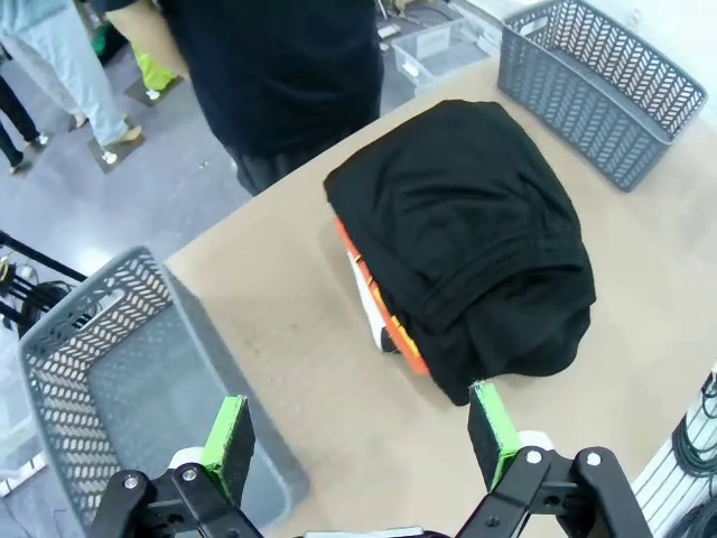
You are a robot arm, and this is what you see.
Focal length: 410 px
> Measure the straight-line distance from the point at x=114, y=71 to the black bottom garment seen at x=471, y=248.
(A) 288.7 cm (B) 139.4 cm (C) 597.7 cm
A
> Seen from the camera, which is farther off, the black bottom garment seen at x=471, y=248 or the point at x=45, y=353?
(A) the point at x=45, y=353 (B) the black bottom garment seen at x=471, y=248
A
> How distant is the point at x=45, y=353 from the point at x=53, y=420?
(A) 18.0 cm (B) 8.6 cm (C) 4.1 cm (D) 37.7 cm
B
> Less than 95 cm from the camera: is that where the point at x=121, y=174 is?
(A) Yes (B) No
B
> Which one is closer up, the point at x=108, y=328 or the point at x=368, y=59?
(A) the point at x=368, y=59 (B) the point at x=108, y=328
B
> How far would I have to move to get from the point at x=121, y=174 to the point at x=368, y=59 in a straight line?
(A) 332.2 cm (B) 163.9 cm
B
